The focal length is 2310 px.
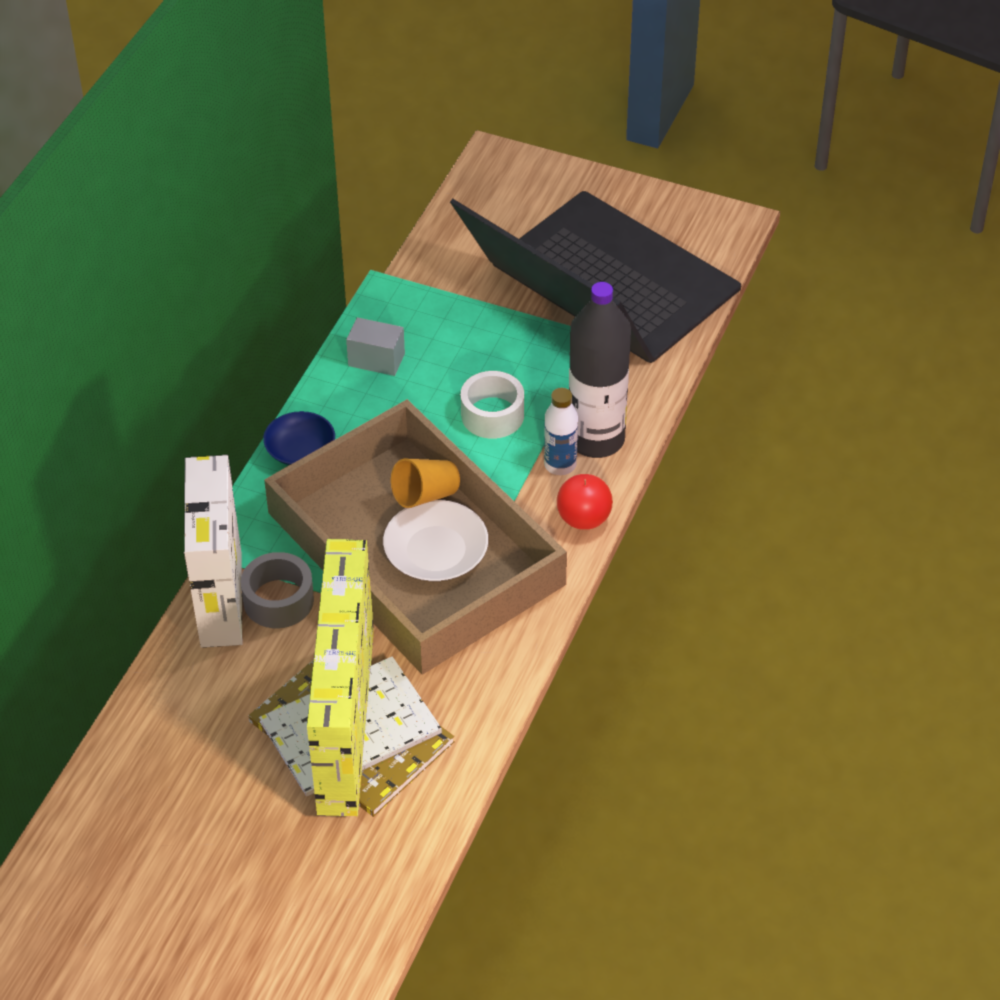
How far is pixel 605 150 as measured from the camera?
518.8 cm

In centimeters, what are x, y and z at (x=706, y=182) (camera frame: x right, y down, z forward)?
(45.7, -70.3, 511.6)

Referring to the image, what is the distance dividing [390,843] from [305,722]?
0.710ft

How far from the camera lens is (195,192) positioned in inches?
145.01

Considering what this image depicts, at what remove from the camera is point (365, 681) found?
3.130 meters

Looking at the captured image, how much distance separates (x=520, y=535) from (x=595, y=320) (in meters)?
0.330

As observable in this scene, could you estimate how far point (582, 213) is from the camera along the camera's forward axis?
3.841 m

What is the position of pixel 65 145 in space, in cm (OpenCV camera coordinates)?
(-60.8, -49.6, 323.2)

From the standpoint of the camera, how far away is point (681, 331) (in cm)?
365.9

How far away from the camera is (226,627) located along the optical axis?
323.5cm

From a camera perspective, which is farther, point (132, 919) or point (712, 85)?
point (712, 85)

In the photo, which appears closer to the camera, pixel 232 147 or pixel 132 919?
pixel 132 919

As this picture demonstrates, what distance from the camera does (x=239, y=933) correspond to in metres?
2.967

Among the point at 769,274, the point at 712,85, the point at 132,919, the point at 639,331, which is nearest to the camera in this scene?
the point at 132,919

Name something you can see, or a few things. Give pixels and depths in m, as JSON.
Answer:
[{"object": "laptop", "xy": [613, 256], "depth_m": 3.773}, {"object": "block", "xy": [375, 346], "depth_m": 3.573}]

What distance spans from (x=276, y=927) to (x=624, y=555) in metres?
1.601

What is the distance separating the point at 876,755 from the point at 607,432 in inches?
39.29

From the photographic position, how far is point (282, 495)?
10.998 feet
